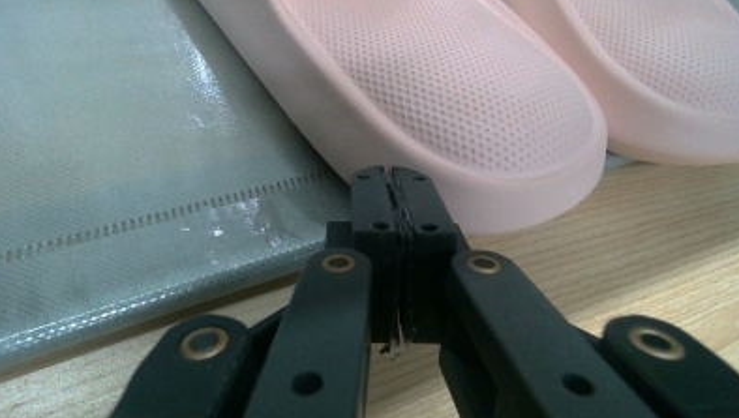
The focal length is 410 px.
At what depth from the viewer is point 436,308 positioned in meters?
0.081

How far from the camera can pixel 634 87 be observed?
0.132 metres

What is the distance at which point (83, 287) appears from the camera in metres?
0.103

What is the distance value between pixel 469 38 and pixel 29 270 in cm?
14.2

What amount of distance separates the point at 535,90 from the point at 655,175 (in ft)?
0.265

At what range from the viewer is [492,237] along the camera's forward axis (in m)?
0.131

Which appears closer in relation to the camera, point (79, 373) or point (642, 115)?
point (79, 373)

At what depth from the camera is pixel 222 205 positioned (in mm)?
123

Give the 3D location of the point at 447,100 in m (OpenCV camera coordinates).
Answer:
(0.021, -0.029, 0.110)

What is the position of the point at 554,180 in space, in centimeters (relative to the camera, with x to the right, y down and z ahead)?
(5.0, -0.8, 11.1)

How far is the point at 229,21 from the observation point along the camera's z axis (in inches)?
5.40

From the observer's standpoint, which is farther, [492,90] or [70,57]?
[70,57]

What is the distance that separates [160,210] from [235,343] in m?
0.076

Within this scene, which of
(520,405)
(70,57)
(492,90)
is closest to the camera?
(520,405)

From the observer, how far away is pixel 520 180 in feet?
0.320

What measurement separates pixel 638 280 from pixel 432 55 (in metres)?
0.102

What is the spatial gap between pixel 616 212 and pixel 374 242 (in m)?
0.116

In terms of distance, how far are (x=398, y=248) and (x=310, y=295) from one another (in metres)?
0.020

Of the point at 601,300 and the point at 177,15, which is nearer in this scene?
the point at 601,300

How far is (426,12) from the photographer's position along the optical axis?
0.440ft

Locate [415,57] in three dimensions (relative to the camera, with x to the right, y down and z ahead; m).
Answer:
(0.013, -0.045, 0.120)

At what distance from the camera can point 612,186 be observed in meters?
0.157

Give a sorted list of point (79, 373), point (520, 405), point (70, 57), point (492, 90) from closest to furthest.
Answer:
1. point (520, 405)
2. point (79, 373)
3. point (492, 90)
4. point (70, 57)
